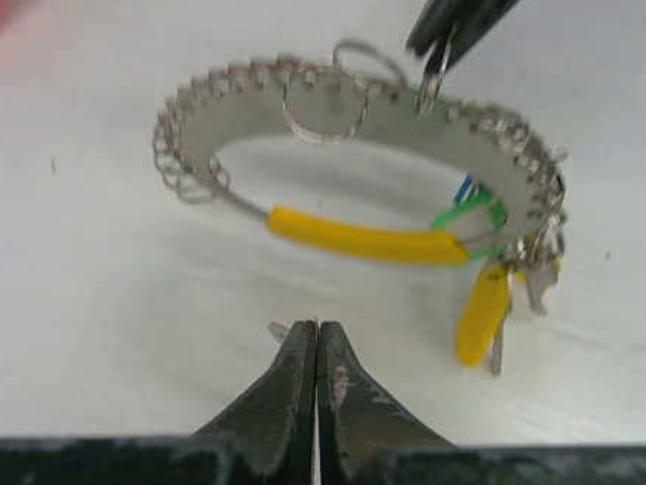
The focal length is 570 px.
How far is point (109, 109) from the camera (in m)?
0.294
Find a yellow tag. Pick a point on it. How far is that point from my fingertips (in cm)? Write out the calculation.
Where the fingertips would meet: at (316, 333), depth ≈ 14.9 cm
Yellow tag: at (489, 297), depth ≈ 21.1 cm
Forward = object depth - fingertip depth = 21.1 - 14.9 = 6.2 cm
Right of the fingertips ≈ 6.3 cm
Down from the fingertips ≈ -0.5 cm
Distance = sqrt(forward^2 + right^2 + down^2) = sqrt(6.2^2 + 6.3^2 + (-0.5)^2) = 8.9 cm
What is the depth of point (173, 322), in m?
0.244
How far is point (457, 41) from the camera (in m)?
0.128
